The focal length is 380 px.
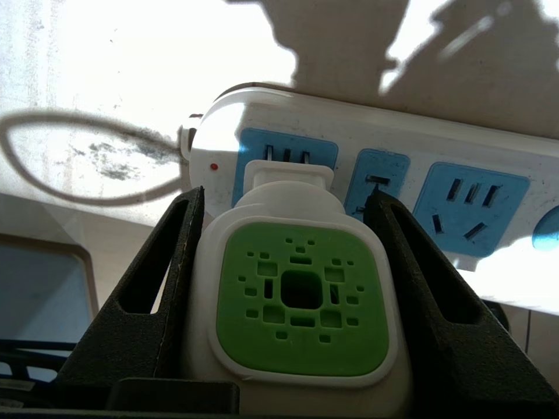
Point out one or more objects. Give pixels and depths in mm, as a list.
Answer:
- strip [469, 169]: 155 mm

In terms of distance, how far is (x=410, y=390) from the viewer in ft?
0.259

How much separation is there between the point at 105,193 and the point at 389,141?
140 mm

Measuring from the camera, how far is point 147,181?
184 mm

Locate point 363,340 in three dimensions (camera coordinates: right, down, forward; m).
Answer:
(0.017, 0.027, 0.078)

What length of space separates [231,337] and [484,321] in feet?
0.171

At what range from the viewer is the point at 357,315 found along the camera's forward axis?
0.266ft

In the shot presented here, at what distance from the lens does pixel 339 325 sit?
8.0 centimetres

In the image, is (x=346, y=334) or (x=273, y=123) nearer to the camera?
(x=346, y=334)

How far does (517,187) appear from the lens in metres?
0.158

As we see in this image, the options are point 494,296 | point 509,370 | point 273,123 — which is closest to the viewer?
point 509,370

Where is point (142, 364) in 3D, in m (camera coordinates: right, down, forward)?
(-0.025, 0.028, 0.067)

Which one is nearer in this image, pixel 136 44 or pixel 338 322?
pixel 338 322

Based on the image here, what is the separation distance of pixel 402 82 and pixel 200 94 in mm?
82

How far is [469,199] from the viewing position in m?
0.162

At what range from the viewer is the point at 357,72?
5.91 inches

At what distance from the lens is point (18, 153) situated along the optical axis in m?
0.182

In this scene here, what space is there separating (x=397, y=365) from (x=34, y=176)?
0.638 ft
